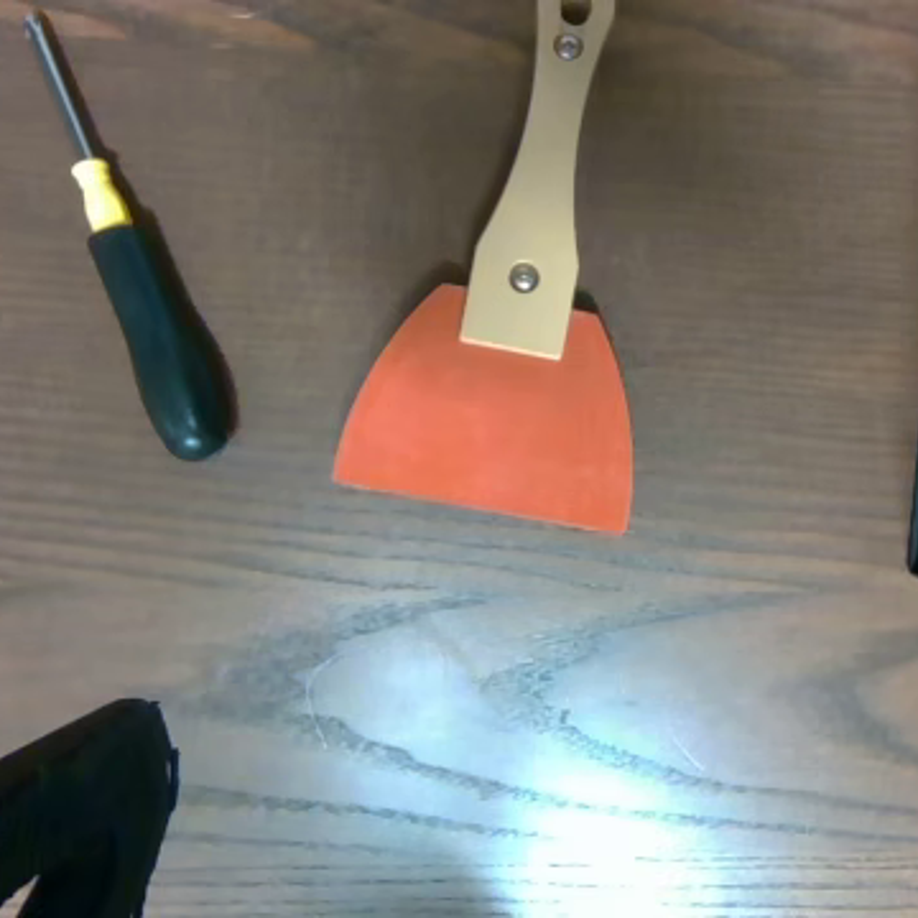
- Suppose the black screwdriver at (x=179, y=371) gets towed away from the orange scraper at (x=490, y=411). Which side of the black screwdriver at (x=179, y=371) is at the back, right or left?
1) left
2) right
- 2)
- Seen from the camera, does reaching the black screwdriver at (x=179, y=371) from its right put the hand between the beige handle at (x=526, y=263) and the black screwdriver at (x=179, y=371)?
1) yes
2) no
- 1)
